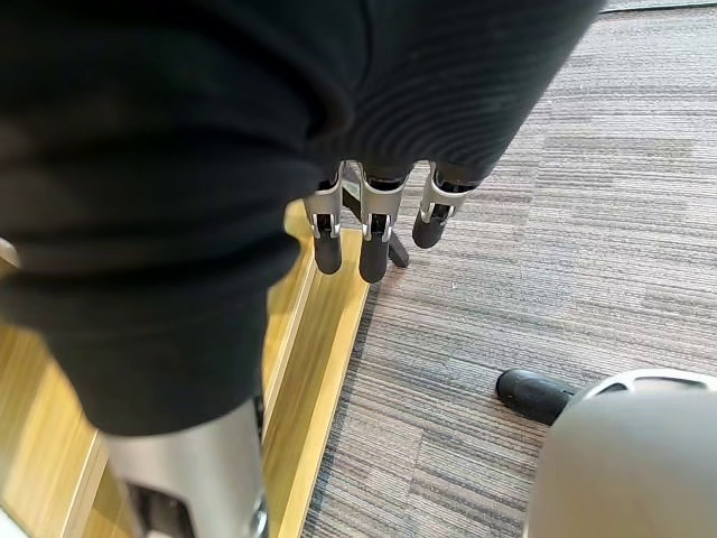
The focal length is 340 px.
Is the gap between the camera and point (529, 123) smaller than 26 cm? No.
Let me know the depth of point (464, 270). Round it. ~58 cm.
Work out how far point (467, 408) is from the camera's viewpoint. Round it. ~53 cm.
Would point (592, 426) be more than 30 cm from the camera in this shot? No.
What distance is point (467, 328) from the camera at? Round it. ~56 cm.
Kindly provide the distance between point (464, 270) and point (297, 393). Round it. ~35 cm.
